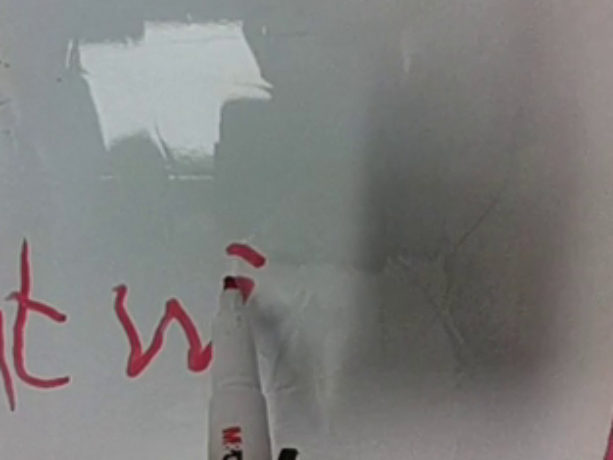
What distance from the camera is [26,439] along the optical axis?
17.8 centimetres

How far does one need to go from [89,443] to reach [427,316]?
9.9cm

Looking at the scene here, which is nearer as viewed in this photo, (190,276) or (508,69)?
(508,69)

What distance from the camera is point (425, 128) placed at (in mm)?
140

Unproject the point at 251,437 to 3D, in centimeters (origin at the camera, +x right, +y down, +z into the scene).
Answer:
(-0.8, 3.2, 10.2)

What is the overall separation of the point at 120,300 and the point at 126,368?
0.020 metres

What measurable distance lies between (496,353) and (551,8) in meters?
0.081

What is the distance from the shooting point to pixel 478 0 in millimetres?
130

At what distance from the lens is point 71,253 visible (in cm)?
15.5

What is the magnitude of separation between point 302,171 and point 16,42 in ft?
0.231

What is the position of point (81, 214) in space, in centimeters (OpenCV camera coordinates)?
(-5.2, -0.3, 15.1)

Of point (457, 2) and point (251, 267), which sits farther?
point (251, 267)

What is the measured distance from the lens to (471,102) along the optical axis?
13.8 cm

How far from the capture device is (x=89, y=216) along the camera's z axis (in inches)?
5.96

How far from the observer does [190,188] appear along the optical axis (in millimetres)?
147

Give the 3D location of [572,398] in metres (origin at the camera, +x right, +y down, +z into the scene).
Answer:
(0.070, 0.045, 0.164)

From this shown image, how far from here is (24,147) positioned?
0.146m

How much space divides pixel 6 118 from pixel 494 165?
11.0 centimetres

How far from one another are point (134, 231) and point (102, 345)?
33 mm

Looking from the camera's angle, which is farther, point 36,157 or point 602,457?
point 602,457

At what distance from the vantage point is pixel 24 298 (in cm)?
16.1
